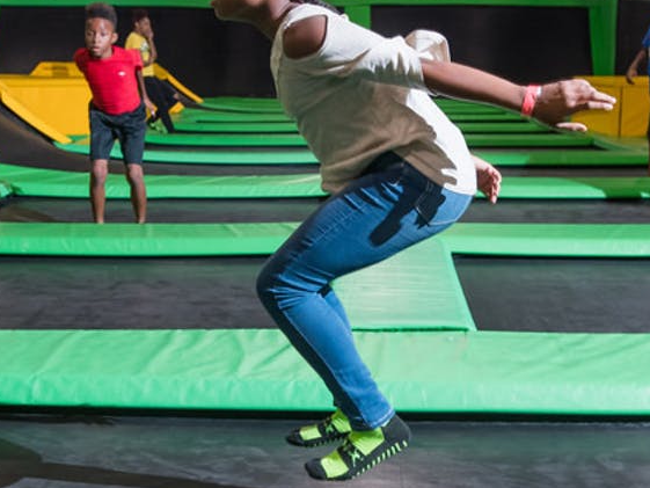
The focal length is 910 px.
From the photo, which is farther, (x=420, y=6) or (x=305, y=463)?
(x=420, y=6)

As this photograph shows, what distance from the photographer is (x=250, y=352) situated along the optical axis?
227 cm

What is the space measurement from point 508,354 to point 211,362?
0.73 m

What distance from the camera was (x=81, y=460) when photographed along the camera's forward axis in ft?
6.22

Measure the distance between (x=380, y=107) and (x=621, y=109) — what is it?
7.71 m

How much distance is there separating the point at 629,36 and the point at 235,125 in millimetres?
6128

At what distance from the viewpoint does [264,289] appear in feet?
5.09

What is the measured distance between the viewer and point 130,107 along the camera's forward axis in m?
4.03

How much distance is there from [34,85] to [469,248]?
591cm

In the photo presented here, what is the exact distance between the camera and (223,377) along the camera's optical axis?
2.12 meters

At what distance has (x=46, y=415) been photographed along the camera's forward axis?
214cm

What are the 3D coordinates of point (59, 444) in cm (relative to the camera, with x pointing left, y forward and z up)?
(57, 198, -43)

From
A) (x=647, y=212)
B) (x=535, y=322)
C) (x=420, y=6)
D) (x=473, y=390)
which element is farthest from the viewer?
(x=420, y=6)

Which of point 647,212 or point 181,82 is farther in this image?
point 181,82

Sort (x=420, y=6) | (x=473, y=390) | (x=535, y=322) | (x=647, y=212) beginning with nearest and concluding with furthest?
(x=473, y=390) → (x=535, y=322) → (x=647, y=212) → (x=420, y=6)

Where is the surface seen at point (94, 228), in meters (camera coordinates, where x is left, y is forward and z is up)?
(0.97, 3.88, 0.07)

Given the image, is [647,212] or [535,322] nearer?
[535,322]

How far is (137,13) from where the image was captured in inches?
528

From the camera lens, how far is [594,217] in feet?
15.1

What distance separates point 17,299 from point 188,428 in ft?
4.17

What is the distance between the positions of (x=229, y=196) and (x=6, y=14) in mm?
9740

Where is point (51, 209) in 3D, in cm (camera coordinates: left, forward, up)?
(147, 494, 19)

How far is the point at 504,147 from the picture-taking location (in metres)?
7.71
